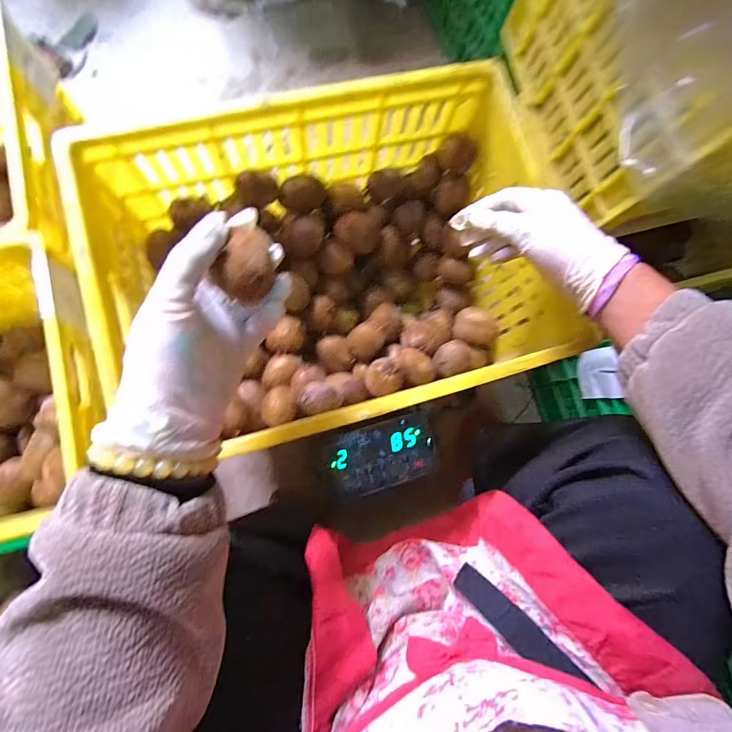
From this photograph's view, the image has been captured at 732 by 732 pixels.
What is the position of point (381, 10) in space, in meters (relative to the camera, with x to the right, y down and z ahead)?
(0.037, -0.836, 0.890)

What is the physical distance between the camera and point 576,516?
342 mm

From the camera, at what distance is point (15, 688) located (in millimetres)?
184

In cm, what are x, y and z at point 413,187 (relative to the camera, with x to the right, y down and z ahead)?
(7.0, -26.4, 56.0)

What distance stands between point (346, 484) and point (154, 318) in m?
0.48

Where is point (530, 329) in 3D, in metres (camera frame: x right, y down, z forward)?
(0.220, -0.048, 0.506)

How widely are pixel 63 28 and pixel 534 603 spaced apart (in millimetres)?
1312

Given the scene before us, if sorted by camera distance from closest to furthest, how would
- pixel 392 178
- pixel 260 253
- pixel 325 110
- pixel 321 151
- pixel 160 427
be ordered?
pixel 160 427, pixel 260 253, pixel 325 110, pixel 321 151, pixel 392 178

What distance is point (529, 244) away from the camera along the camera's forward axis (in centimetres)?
32.8

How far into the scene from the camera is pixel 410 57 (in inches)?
35.88

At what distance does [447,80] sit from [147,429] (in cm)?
48.2

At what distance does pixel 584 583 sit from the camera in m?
0.32

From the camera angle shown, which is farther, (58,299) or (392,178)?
(392,178)

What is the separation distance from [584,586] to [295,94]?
55.2cm

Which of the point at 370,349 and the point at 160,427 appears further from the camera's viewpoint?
the point at 370,349

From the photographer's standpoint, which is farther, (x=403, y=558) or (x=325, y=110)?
(x=403, y=558)

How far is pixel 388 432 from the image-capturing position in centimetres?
63.5

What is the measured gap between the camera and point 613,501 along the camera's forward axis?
31.9cm

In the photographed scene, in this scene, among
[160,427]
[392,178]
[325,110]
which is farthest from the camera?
[392,178]

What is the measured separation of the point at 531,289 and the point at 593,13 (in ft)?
1.01

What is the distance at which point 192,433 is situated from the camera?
0.736ft

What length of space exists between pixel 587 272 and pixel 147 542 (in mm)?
348

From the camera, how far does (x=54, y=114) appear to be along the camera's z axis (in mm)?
622
